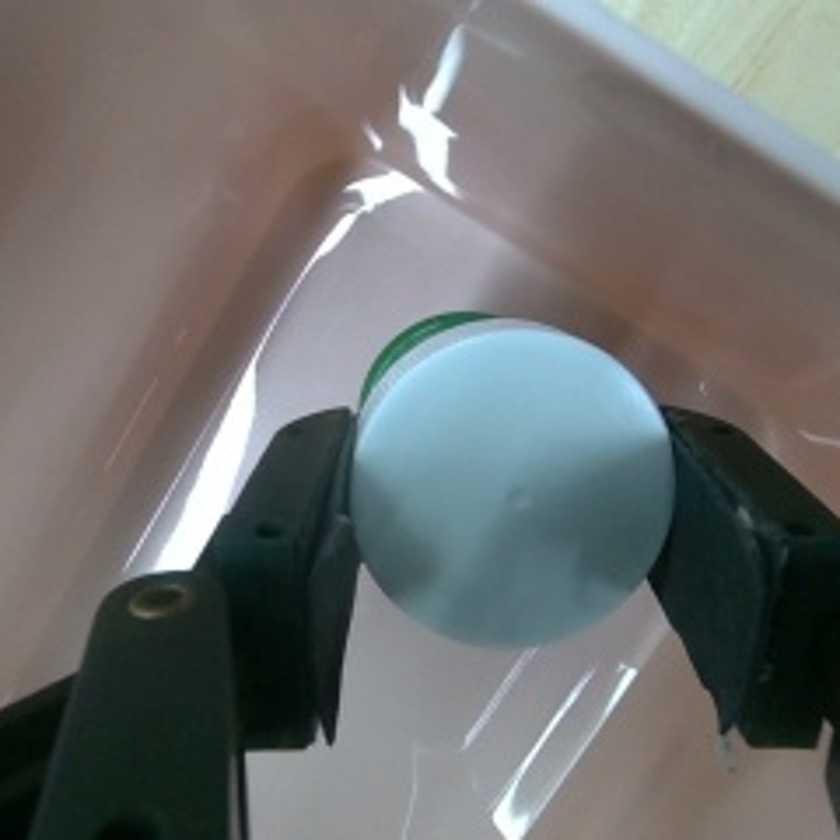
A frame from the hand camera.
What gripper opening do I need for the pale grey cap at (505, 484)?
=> 0.037 m
